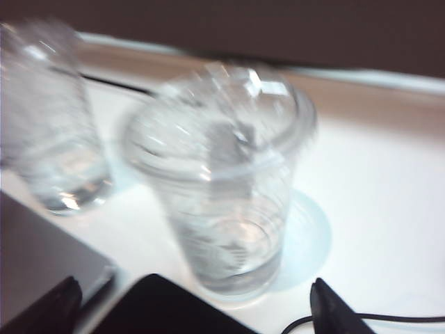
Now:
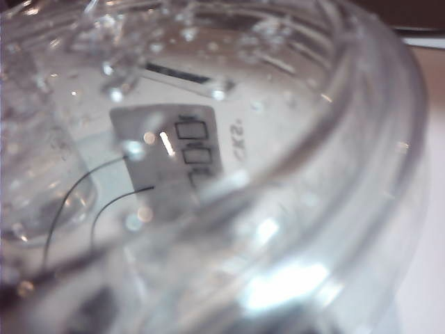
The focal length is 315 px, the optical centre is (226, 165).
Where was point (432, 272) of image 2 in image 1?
[325, 205]
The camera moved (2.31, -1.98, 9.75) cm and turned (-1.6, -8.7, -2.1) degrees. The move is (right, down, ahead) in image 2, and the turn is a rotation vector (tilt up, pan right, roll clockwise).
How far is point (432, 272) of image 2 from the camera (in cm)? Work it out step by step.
Match in image 1: (325, 205)
Lens distortion: small
With the camera's turn undone = (325, 205) rotated by (1.6, 8.7, 2.1) degrees = (379, 203)
Disparity in y = 203 − 272 = -69 px
Pixels from centre = 203 − 165 = 38 px
Depth = (focal length × move down − pixels from centre × move ahead) ÷ disparity = (315 × (-1.98) − 38 × 9.75) ÷ (-69) = (-623.7 − 370.5) ÷ (-69) = -994.2 ÷ (-69) = 14.4 cm
